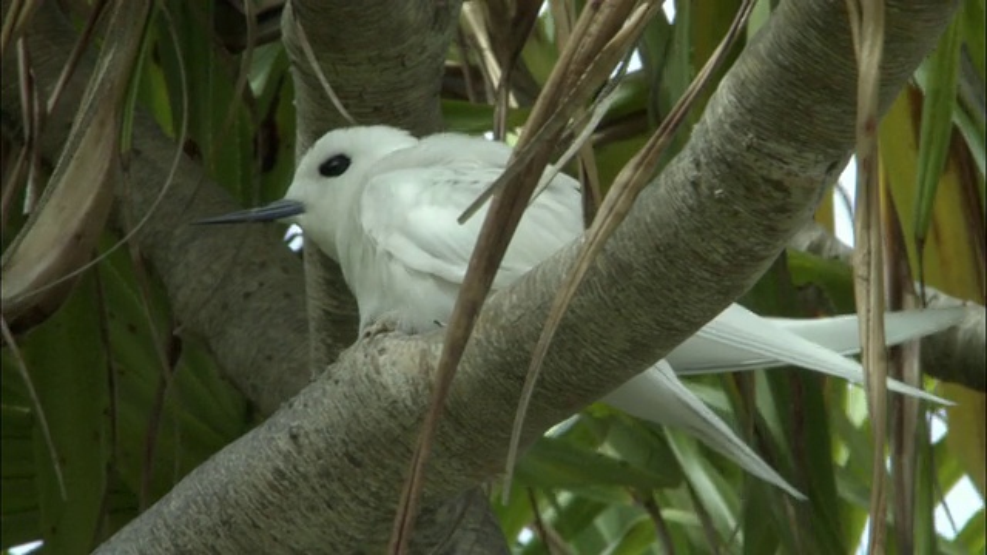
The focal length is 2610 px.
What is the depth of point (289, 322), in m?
0.944
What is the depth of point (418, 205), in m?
0.935
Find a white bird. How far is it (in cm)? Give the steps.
Position in the image: (427, 269)
Edge pixels: (292, 182), (933, 398)
Apparent size = √((933 − 292)² + (398 − 182)²) = 676 px
Physical size ≈ 24.0 cm
Distance = focal length × physical size / apparent size = 2610 × 24.0 / 676 = 92.7 cm
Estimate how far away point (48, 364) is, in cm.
98.5
